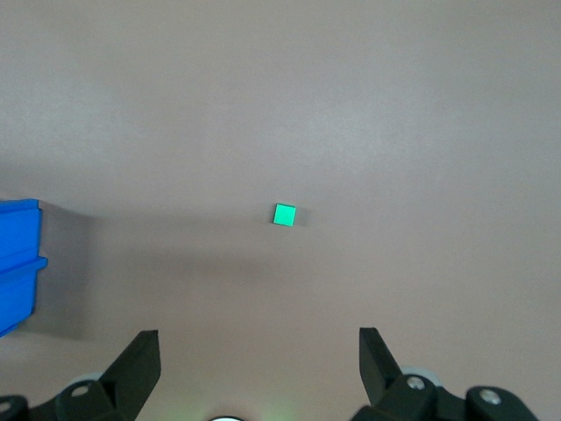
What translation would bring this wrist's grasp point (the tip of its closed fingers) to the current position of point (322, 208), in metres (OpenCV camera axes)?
(0.086, -0.067, 0.484)

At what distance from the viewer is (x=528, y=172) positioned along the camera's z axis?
0.623 metres

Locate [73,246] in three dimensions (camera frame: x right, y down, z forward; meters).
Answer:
(-0.422, 0.069, 0.677)

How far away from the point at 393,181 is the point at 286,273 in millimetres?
269

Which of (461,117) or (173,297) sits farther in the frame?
(173,297)

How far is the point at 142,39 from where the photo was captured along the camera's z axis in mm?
618

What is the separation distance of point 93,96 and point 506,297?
2.900 ft

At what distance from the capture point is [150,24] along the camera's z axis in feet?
2.013

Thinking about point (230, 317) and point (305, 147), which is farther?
point (230, 317)

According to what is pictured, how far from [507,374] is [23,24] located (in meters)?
1.151

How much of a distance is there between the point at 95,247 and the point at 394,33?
0.697 meters

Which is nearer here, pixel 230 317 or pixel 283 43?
pixel 283 43

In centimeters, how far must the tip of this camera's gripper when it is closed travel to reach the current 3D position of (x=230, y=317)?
55.2

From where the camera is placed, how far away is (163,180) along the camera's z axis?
2.141 ft

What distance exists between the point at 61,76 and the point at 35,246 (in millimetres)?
330

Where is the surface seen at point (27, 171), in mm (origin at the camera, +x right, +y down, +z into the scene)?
(-501, -79, 660)

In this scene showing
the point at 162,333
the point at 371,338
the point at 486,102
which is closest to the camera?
the point at 371,338

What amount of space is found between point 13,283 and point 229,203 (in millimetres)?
417

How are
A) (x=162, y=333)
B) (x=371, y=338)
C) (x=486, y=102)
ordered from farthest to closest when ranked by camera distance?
(x=162, y=333) > (x=486, y=102) > (x=371, y=338)

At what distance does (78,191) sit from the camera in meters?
0.661

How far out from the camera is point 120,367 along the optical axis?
11.7 centimetres

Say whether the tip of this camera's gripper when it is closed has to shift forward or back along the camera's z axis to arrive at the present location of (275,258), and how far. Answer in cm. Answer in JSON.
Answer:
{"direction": "forward", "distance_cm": 50.1}

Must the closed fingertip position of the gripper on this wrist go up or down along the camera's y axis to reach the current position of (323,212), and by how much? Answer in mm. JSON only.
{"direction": "up", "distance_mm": 58}

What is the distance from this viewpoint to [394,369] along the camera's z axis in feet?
0.379

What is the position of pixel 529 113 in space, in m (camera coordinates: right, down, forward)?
(0.448, -0.178, 0.609)

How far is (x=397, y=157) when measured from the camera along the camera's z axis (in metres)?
0.630

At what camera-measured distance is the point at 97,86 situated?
63.2 centimetres
